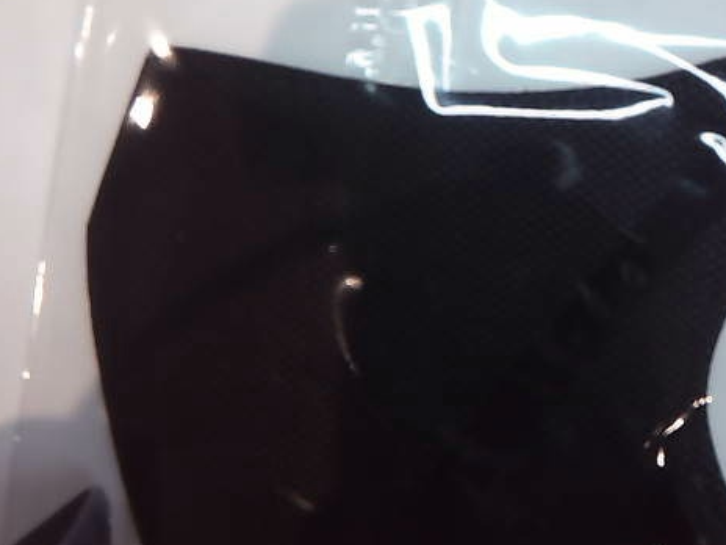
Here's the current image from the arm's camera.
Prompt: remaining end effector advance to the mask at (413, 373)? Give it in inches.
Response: Around 0.5 inches to go.

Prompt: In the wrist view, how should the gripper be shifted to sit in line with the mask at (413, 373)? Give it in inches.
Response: Adjust 0.1 inches right and 0.5 inches up.

